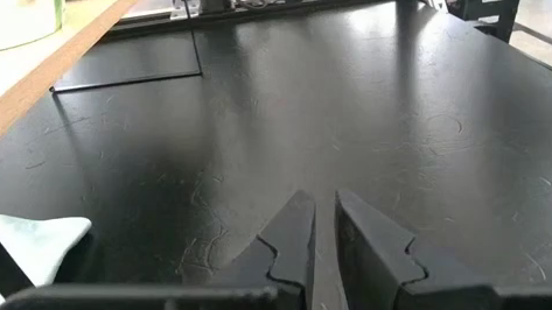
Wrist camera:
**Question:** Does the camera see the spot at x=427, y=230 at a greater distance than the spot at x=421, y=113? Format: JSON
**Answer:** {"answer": false}

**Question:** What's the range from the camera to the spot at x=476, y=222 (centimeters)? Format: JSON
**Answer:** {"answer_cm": 24.4}

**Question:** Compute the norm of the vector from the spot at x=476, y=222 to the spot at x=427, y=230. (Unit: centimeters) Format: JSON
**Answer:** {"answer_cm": 3.4}

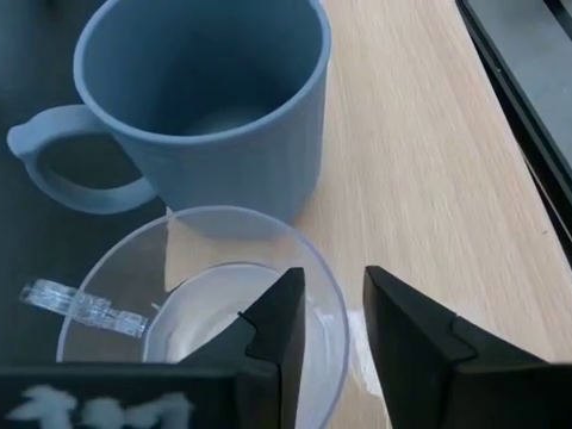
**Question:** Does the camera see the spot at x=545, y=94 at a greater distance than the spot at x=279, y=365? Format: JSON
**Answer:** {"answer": true}

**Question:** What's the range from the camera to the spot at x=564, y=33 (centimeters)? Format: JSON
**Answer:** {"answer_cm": 161.3}

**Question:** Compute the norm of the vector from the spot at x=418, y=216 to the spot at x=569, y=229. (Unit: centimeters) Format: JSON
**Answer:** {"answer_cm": 23.6}

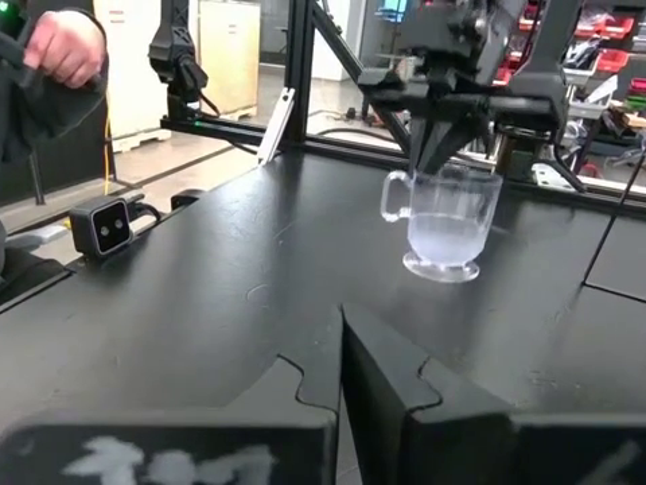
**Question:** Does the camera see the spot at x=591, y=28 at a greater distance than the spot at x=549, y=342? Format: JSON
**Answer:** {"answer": true}

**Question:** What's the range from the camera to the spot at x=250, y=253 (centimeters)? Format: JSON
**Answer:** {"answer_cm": 42.7}

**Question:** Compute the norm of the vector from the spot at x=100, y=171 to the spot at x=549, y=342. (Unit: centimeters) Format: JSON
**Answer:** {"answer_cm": 273.3}

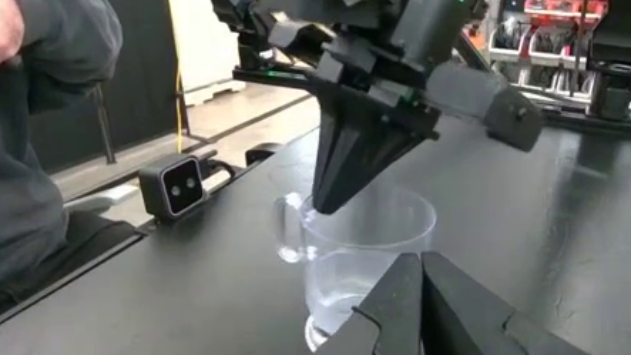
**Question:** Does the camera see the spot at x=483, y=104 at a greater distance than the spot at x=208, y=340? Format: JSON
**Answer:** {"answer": false}

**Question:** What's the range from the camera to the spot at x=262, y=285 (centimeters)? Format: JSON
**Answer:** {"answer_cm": 33.7}

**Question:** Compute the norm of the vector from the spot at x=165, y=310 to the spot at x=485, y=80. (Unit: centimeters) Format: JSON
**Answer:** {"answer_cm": 24.7}

